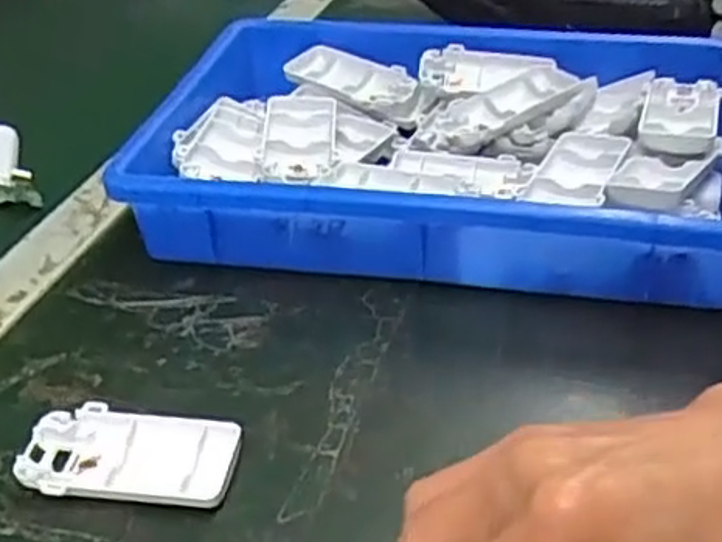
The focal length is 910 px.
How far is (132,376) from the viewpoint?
1.587 feet

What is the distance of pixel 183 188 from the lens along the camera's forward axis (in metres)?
0.516

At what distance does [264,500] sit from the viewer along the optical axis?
1.332 ft

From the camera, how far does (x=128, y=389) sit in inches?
18.74

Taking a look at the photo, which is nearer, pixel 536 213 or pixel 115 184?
pixel 536 213

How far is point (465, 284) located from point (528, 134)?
128 mm

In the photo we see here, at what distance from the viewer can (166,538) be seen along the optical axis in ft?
1.291

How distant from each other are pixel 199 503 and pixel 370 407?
99 millimetres

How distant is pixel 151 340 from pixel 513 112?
0.276 m

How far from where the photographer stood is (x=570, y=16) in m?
0.760

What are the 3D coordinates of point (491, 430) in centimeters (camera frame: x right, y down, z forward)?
(6.3, 7.8, 43.7)

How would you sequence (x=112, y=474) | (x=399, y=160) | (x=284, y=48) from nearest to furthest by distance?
(x=112, y=474)
(x=399, y=160)
(x=284, y=48)

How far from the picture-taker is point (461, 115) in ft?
2.022

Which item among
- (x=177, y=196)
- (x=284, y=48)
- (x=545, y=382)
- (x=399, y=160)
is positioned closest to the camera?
(x=545, y=382)

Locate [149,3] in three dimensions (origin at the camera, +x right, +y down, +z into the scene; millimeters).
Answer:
(-234, -298, 1057)

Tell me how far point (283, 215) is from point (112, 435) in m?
0.154

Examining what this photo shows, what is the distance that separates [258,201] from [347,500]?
7.22 inches

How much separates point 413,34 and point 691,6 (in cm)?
25.0

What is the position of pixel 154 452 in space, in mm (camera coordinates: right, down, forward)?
(-94, 83, 420)

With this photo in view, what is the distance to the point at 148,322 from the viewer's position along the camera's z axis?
0.519 m

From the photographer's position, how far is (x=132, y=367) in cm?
48.8

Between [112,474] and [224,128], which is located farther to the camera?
[224,128]

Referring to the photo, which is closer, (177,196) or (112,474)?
(112,474)
